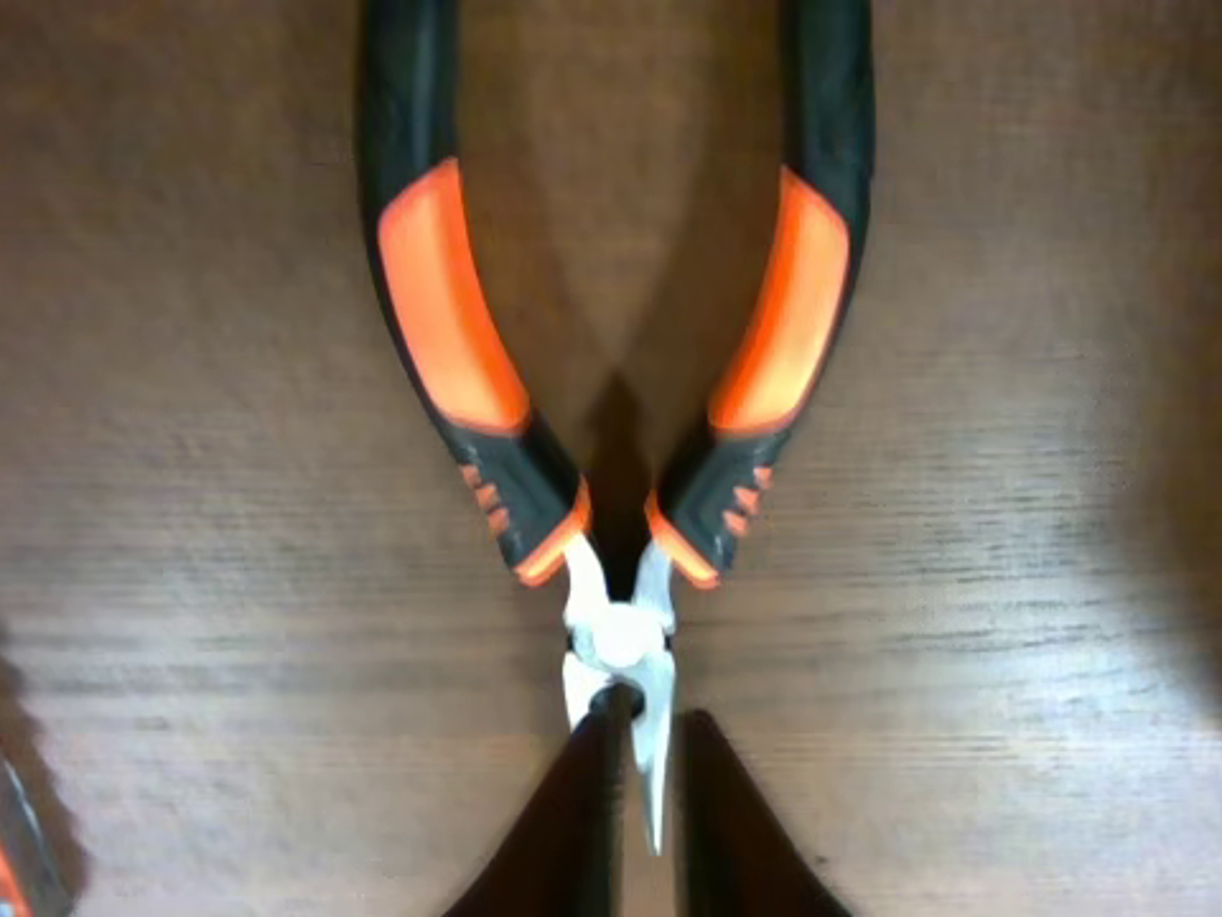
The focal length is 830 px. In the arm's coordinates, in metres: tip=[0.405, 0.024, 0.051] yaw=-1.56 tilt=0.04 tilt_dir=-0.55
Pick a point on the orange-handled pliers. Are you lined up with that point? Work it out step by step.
Orange-handled pliers: pixel (525, 480)
Going straight down, the gripper lands at: (643, 542)
Error right in the picture ≈ -0.018 m
Error up in the picture ≈ 0.017 m
Picture right, in the arm's axes = (cos(yaw), sin(yaw)) = (cos(-1.56), sin(-1.56)) = (0.011, -1.000)
Picture up, in the arm's axes = (-sin(yaw), cos(yaw)) = (1.000, 0.011)
Move = error right × picture right + error up × picture up = -0.018 × (0.011, -1.000) + 0.017 × (1.000, 0.011) = (0.017, 0.018) m
Target = tip + move = (0.405, 0.024) + (0.017, 0.018) = (0.422, 0.042) m
Distance to move = √(0.017² + 0.018²) = 0.025 m
Lined up (within 0.02 m)? 0.025 ≥ 0.02, so no
